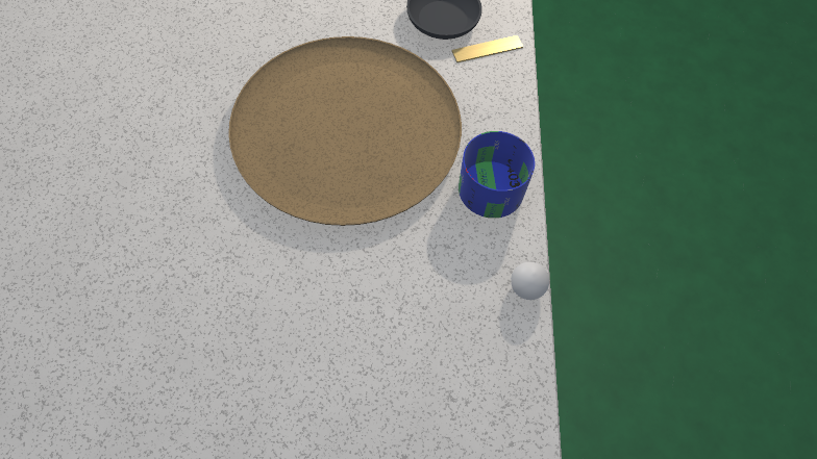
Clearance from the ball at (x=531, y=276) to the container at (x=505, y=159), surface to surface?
3 inches
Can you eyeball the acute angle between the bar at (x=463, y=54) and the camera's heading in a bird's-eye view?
69°
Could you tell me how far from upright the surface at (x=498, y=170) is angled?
89°
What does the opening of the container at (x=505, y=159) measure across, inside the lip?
3 inches
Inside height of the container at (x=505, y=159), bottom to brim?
2 inches
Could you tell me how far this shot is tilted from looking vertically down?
28°
